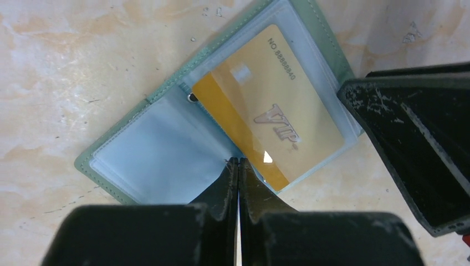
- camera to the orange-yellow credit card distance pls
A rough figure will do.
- about 135 millimeters
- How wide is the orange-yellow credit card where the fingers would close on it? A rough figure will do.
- about 56 millimeters
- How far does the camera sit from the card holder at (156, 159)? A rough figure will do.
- about 144 millimeters
